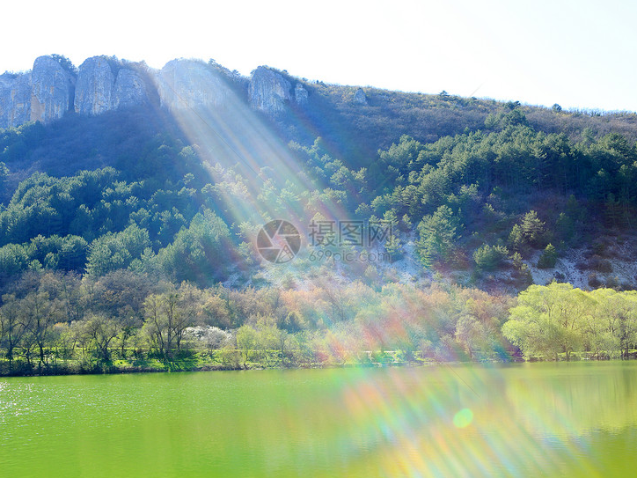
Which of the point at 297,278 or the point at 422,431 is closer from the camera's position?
the point at 422,431

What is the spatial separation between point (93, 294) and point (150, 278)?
31.2ft

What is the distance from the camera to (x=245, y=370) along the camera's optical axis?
2106 inches

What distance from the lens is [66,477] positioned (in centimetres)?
1739

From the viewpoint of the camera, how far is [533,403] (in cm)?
2912

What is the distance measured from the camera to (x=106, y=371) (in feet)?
171

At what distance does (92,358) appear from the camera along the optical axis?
5413 cm

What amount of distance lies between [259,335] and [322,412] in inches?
1117

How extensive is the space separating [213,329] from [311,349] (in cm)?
1187

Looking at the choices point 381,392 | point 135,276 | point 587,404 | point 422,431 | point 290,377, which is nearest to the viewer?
point 422,431

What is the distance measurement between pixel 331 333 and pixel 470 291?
19985mm

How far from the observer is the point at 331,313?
62.2 meters

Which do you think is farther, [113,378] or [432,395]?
[113,378]

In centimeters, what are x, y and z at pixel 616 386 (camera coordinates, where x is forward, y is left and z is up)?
(3447, -2000, -988)

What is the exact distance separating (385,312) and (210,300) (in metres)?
21.3

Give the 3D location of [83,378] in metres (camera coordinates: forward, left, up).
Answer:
(47.01, 21.28, -12.68)

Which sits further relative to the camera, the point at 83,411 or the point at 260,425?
the point at 83,411

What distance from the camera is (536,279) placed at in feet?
247

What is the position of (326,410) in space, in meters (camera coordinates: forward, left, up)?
(28.57, -0.46, -9.50)

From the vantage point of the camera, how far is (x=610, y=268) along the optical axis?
75773 mm

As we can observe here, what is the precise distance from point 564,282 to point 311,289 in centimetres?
3682

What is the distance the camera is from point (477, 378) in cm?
4111

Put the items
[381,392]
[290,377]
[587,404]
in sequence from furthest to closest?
[290,377] > [381,392] > [587,404]
